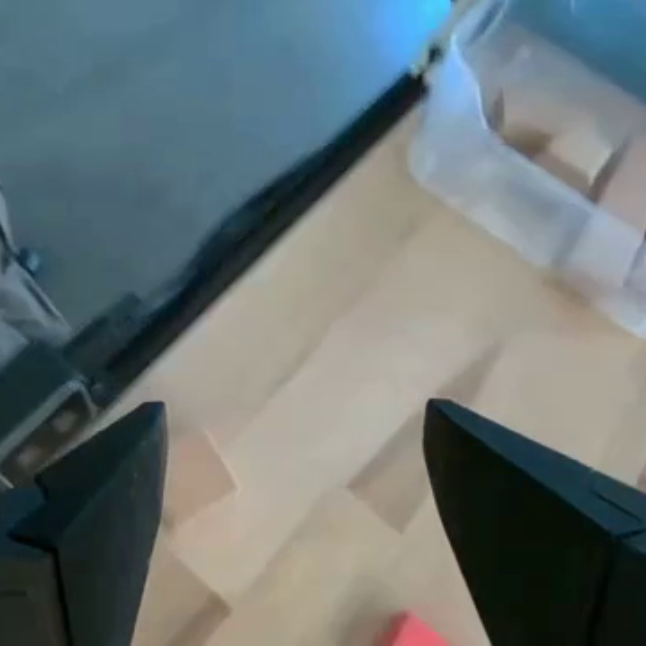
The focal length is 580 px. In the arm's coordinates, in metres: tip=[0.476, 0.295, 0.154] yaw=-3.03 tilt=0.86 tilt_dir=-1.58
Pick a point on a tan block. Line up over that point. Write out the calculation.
Tan block: pixel (576, 155)
Where the gripper would land: (221, 537)
Error right in the image ≈ 0.188 m
Error up in the image ≈ 0.196 m
Image right, in the arm's axes = (cos(yaw), sin(yaw)) = (cos(-3.03), sin(-3.03)) = (-0.994, -0.111)
Image up, in the arm's axes = (-sin(yaw), cos(yaw)) = (0.111, -0.994)
Move = error right × image right + error up × image up = 0.188 × (-0.994, -0.111) + 0.196 × (0.111, -0.994) = (-0.165, -0.216) m
Goal = tip + move = (0.476, 0.295) + (-0.165, -0.216) = (0.311, 0.079) m
Length of the move = √((-0.165)² + (-0.216)²) = 0.272 m
Already lined up (within 0.02 m)? 0.272 ≥ 0.02, so no
